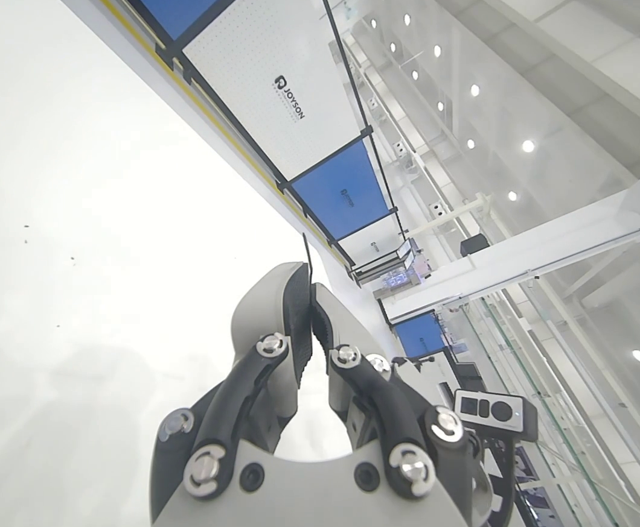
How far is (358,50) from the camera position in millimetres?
5643

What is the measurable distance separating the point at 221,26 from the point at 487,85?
13.481 feet

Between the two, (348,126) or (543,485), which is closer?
(348,126)

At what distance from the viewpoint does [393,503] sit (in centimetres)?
5.4

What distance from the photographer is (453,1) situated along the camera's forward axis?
14.585 feet

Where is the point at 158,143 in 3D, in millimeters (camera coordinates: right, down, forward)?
(-195, -143, 331)

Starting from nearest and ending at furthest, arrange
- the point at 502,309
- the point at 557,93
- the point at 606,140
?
1. the point at 606,140
2. the point at 557,93
3. the point at 502,309

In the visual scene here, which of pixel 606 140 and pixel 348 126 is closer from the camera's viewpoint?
pixel 348 126

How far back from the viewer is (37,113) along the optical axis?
20.5 cm

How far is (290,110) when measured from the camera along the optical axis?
2.227 m

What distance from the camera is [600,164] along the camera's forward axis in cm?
319.8

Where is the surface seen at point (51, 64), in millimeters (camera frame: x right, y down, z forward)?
(-235, -174, 237)

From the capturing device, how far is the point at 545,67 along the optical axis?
3.578 metres

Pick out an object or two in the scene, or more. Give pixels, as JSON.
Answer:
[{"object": "thin black strip", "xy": [306, 244]}]

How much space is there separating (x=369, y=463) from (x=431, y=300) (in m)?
4.045

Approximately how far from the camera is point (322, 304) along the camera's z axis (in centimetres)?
11.6

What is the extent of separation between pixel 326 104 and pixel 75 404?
97.66 inches

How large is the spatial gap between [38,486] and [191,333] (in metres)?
0.138
